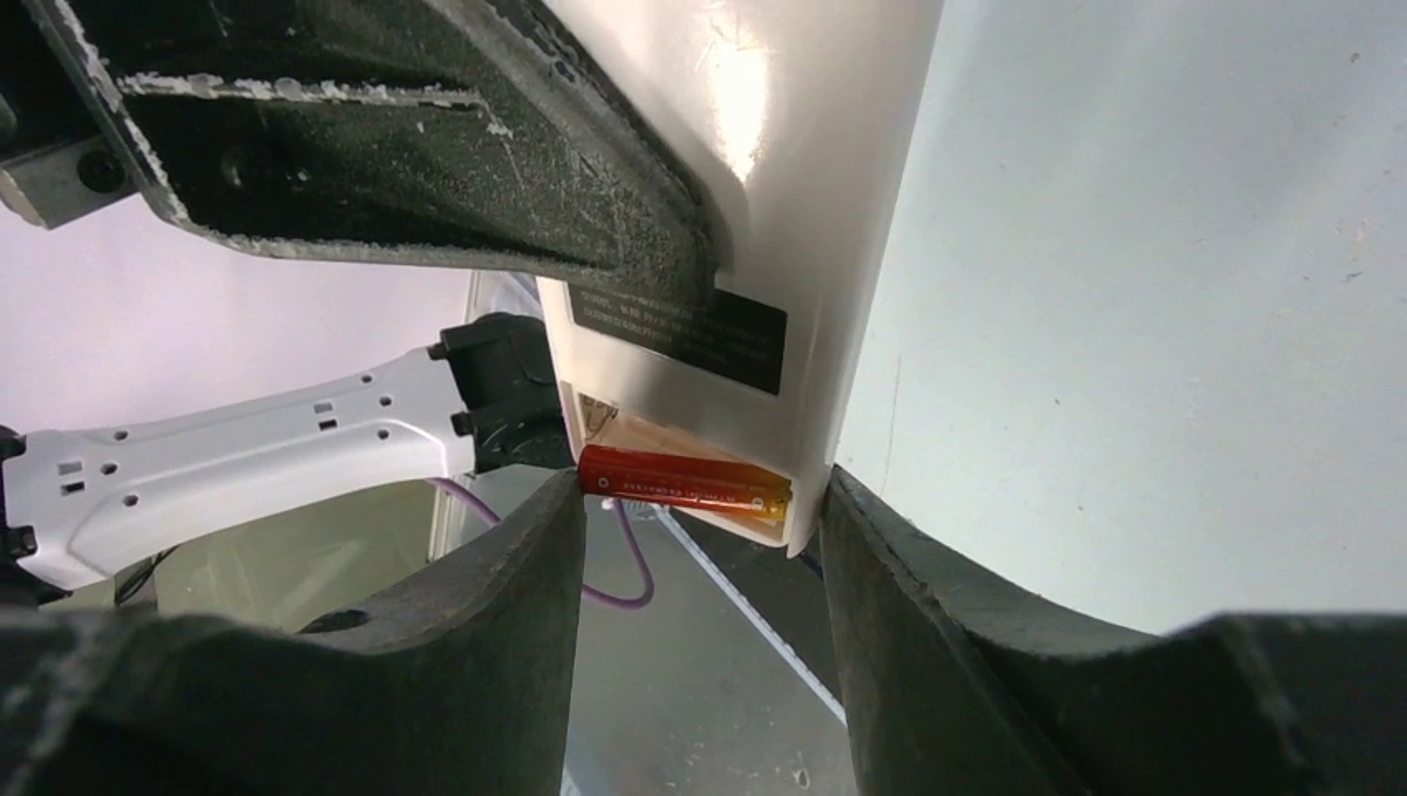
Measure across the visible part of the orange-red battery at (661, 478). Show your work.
Physical size ≈ 4.1 cm
Edges: (577, 468), (790, 495)
Size in pixels = √((790 - 577)² + (495 - 468)²) = 215 px
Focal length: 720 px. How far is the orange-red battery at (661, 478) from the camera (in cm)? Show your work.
Depth = focal length · physical size / size in pixels = 720 · 4.1 / 215 = 13.7 cm
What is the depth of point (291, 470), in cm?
35.0
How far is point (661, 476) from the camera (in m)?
0.14
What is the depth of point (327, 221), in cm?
10.5
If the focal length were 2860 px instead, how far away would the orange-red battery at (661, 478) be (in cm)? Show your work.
Depth = focal length · physical size / size in pixels = 2860 · 4.1 / 215 = 54.5 cm
